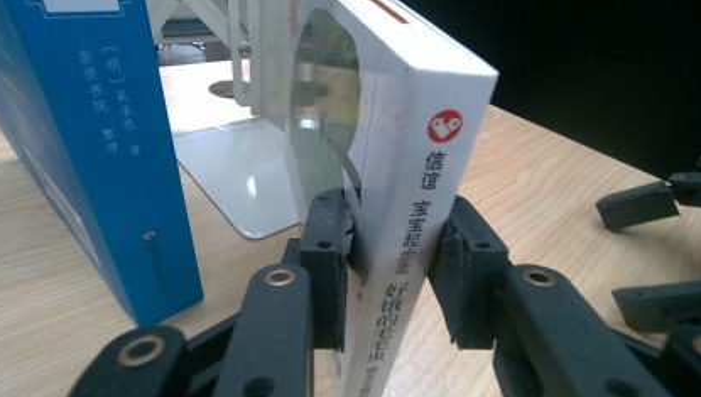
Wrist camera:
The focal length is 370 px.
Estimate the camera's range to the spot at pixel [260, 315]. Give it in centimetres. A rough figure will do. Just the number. 6
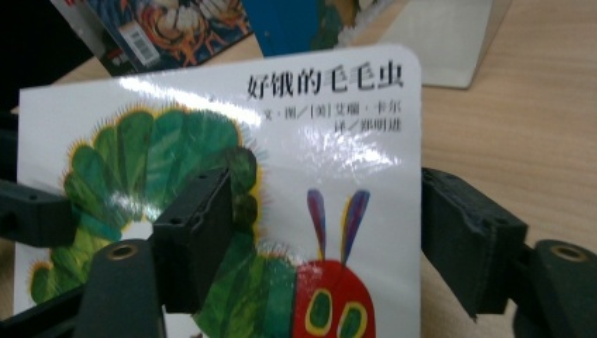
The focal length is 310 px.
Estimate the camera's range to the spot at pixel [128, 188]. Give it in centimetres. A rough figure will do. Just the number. 13
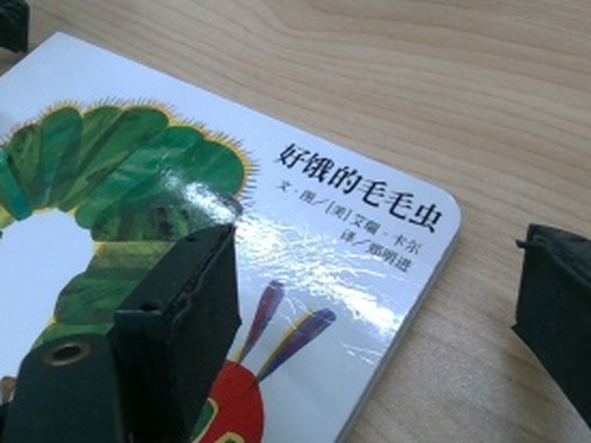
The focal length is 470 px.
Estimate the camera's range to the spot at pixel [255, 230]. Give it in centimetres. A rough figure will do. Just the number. 13
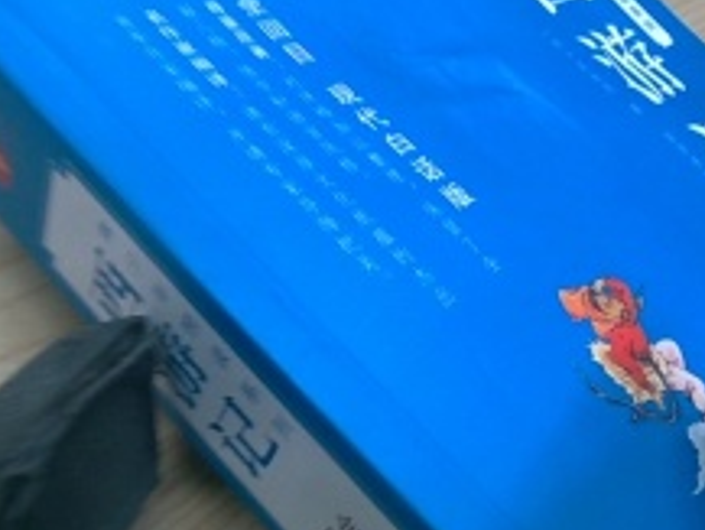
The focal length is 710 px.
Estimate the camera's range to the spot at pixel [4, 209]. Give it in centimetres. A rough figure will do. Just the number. 11
